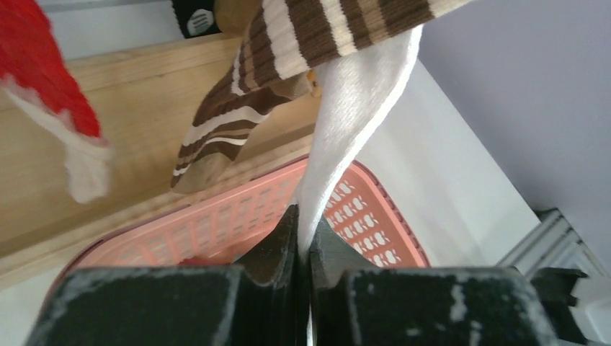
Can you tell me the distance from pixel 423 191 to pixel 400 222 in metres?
0.28

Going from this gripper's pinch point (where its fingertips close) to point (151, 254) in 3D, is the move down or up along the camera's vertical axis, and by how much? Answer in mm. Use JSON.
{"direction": "down", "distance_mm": 57}

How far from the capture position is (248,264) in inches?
3.11

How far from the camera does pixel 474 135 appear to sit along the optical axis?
0.67 m

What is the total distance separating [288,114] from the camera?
54.1 centimetres

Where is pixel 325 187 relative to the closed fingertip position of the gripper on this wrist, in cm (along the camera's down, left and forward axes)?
(-1.4, -0.8, -4.8)

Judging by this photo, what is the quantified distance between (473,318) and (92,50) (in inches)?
24.07

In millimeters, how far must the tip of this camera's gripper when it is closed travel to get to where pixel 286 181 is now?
176

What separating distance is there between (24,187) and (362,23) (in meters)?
0.47

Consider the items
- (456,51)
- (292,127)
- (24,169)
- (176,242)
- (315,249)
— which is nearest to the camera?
(315,249)

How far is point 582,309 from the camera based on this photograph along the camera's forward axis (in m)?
0.35

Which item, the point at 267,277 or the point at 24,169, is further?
the point at 24,169

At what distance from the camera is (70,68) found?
426 millimetres

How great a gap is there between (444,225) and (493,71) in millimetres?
354

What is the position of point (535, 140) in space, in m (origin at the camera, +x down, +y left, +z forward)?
(-0.070, -0.471, 0.632)

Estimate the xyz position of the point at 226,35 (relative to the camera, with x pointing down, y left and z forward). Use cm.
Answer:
(-23.1, 13.4, 51.3)

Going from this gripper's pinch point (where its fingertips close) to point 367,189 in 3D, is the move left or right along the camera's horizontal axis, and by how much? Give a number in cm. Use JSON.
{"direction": "right", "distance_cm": 6.5}

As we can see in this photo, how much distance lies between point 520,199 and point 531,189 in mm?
65

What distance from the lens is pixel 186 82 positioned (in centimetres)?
50.3

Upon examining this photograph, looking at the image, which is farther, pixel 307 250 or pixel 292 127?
pixel 292 127

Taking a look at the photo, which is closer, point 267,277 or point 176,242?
point 267,277

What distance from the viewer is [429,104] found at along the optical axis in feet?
2.20

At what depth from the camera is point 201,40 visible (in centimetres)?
49.9

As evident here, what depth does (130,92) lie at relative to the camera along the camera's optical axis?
0.47 m

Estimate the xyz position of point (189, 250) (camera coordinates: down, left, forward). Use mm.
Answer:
(85, 131, 343)

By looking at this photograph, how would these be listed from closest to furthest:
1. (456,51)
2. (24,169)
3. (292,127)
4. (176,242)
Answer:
(176,242)
(24,169)
(292,127)
(456,51)

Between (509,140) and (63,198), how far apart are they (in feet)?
2.65
